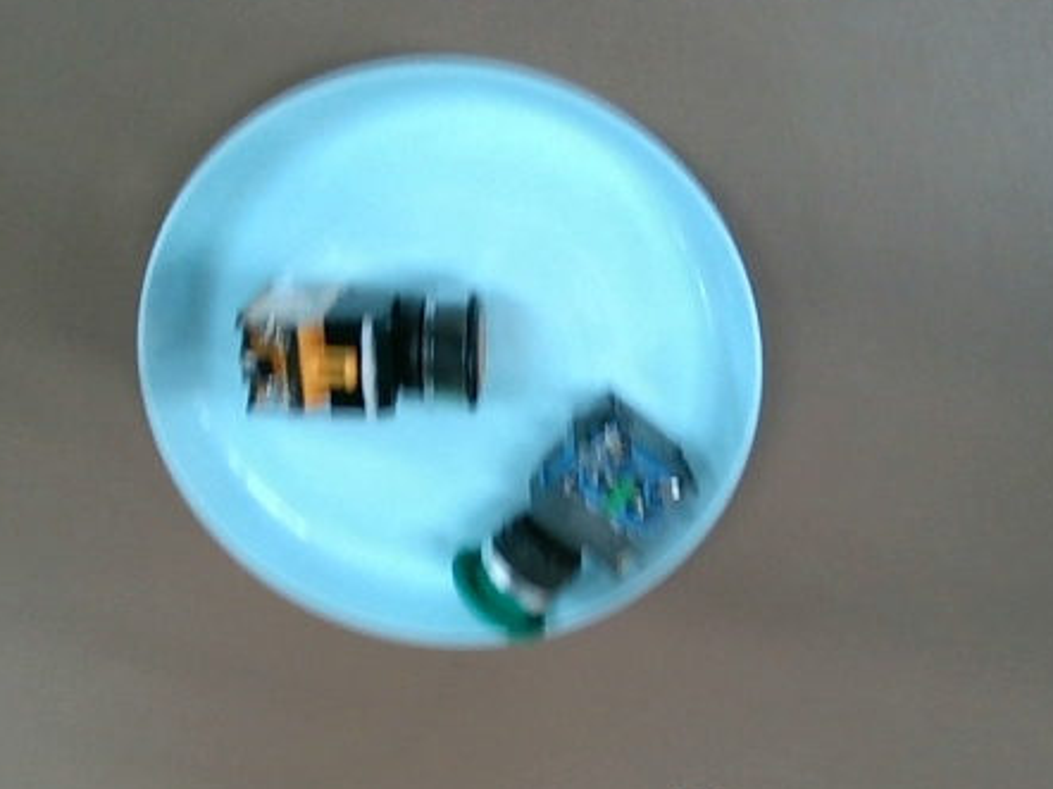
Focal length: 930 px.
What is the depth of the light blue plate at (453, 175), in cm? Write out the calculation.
Actual size: about 18.2 cm
Opposite edges: (139, 351), (758, 351)
Size in pixels = 758 - 139 = 619 px
Distance from the camera = focal length * actual size / size in pixels = 930 * 18.2 / 619 = 27.3 cm
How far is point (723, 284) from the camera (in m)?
0.260
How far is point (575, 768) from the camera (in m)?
0.368
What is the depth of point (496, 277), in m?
0.274
